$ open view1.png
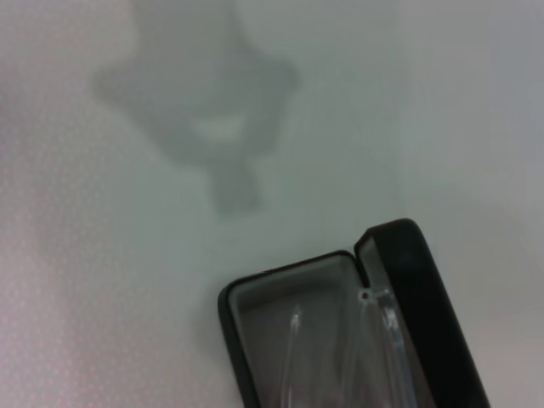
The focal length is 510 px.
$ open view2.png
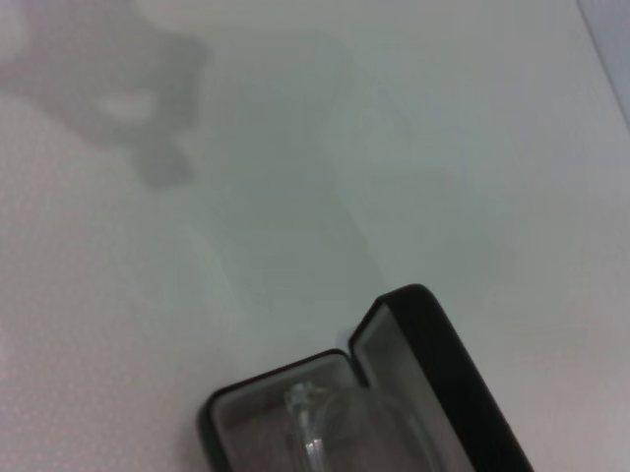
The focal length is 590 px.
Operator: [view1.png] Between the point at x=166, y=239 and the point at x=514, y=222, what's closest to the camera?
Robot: point at x=166, y=239
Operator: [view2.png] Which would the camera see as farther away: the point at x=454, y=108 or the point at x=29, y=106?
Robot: point at x=454, y=108
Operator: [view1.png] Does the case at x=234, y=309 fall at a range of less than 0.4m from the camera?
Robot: yes
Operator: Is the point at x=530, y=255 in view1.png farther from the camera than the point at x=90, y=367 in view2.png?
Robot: yes
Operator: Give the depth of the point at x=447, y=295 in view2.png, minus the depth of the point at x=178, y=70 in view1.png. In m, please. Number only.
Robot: 0.066
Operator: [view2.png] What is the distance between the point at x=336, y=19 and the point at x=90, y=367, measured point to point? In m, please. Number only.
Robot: 0.248
